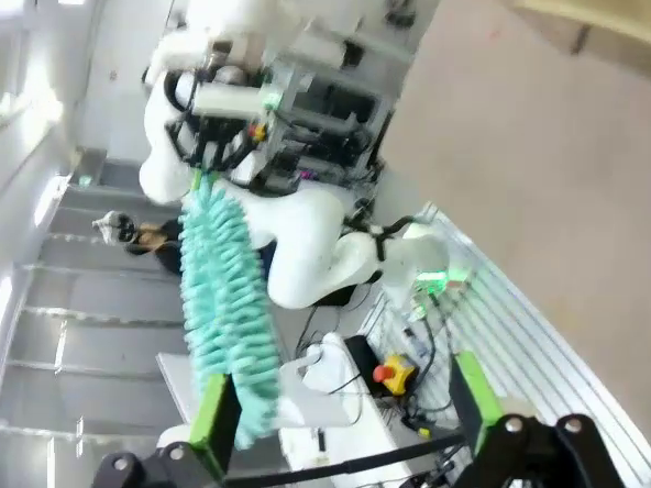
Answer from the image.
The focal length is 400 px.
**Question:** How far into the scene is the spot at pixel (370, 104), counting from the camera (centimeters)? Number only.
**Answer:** 241.5

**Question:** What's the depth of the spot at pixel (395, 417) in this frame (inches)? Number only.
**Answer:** 37.6

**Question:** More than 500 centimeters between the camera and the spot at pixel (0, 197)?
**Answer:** nope

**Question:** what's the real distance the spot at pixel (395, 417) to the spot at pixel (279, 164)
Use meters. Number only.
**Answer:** 1.630

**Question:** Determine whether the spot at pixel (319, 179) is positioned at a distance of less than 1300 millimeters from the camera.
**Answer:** nope

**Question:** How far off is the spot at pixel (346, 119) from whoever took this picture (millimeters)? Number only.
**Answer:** 2356

